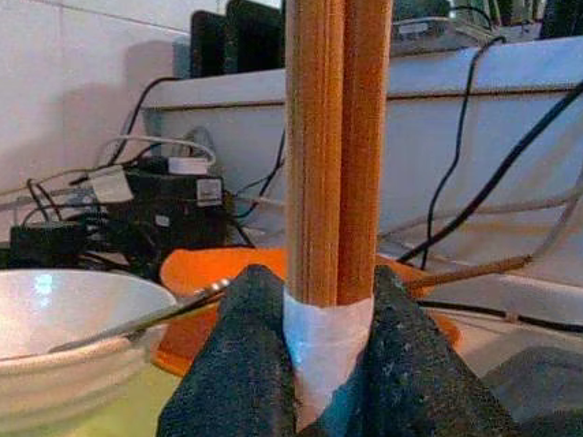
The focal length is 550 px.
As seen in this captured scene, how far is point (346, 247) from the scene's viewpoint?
70 millimetres

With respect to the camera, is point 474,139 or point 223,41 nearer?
point 474,139

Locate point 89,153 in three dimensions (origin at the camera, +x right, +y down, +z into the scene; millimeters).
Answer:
(-295, -94, 798)

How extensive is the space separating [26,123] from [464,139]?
1.856 feet

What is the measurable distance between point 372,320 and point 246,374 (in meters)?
0.02

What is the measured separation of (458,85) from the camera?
484 mm

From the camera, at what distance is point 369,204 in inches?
2.76

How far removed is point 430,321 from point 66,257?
0.49m

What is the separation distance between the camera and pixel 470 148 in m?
0.48

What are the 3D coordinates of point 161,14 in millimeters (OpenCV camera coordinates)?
(-201, -314, 857)

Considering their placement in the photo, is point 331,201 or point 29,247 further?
point 29,247

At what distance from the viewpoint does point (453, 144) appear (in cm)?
49.4

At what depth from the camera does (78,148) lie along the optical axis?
78.6cm

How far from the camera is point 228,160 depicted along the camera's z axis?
2.404ft

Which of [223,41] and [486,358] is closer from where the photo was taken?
[486,358]

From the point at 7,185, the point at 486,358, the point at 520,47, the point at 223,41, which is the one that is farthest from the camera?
the point at 223,41

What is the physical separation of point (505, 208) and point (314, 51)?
1.300 ft

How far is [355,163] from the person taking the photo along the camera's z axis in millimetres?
69

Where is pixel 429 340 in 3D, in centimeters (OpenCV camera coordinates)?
(1.8, 1.6, 7.2)

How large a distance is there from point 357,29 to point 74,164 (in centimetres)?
78.8

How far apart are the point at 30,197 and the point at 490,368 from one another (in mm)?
632

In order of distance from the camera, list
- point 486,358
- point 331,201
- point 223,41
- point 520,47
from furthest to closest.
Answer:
1. point 223,41
2. point 520,47
3. point 486,358
4. point 331,201

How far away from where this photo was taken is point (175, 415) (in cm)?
6.3
